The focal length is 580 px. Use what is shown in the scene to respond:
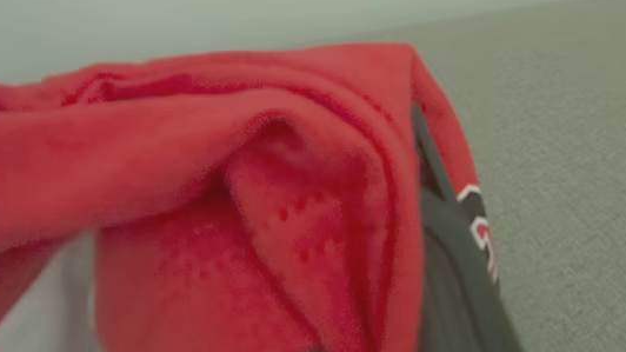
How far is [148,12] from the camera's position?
0.44 m

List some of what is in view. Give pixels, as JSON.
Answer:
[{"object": "garment", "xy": [120, 170]}]

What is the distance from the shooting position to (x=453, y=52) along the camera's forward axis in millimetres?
402

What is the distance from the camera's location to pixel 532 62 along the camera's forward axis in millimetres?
402

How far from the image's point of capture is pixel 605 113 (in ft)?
1.21
